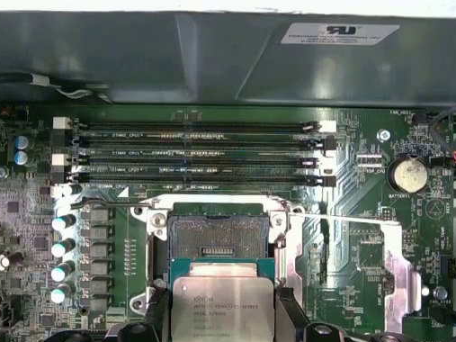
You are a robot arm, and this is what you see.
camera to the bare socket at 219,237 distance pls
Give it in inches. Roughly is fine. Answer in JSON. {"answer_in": 8}
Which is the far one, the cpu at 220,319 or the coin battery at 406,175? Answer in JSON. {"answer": "coin battery"}
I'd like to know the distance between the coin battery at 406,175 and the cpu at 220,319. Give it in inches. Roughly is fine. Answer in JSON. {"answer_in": 6}
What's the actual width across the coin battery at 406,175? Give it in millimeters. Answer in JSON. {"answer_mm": 24}
